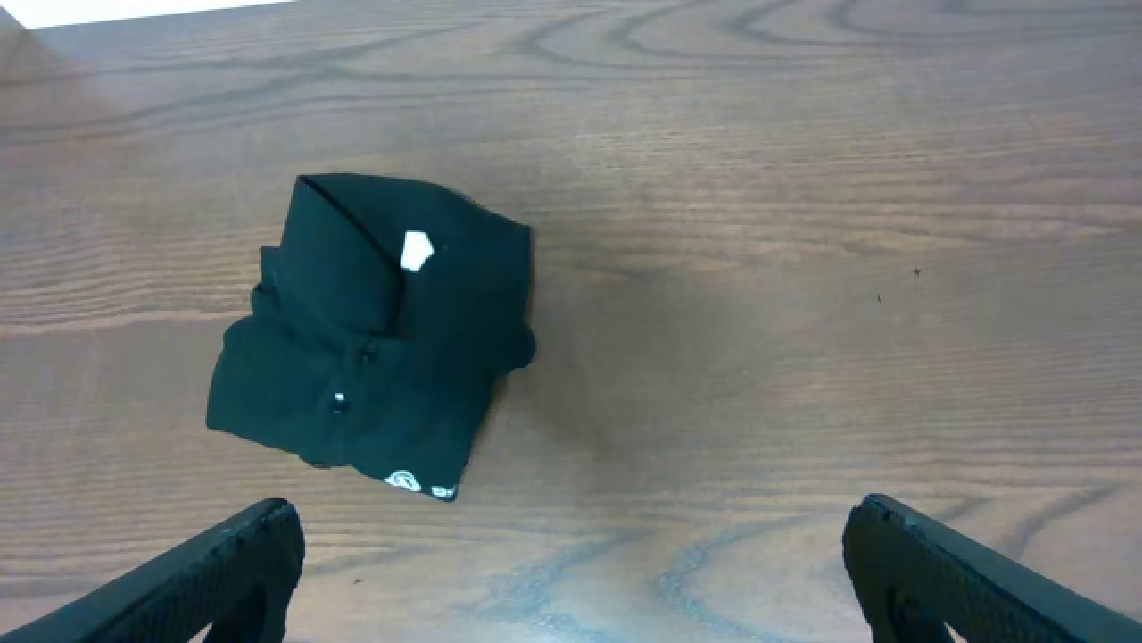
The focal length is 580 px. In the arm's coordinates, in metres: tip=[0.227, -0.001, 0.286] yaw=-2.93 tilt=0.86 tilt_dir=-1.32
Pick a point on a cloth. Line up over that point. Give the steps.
Cloth: pixel (375, 349)
Going straight down, the gripper lands at: (593, 560)
Gap right in the image ≈ -0.139 m
Gap up in the image ≈ 0.123 m
Image right, in the arm's axes = (cos(yaw), sin(yaw)) = (cos(-2.93), sin(-2.93)) = (-0.978, -0.210)
Image up, in the arm's axes = (-sin(yaw), cos(yaw)) = (0.210, -0.978)
Move = gap right × image right + gap up × image up = -0.139 × (-0.978, -0.210) + 0.123 × (0.210, -0.978) = (0.162, -0.091) m
Goal = tip + move = (0.227, -0.001) + (0.162, -0.091) = (0.389, -0.092) m
Length of the move = √(0.162² + (-0.091)²) = 0.186 m
Lined up already (within 0.02 m)? 0.186 ≥ 0.02, so no
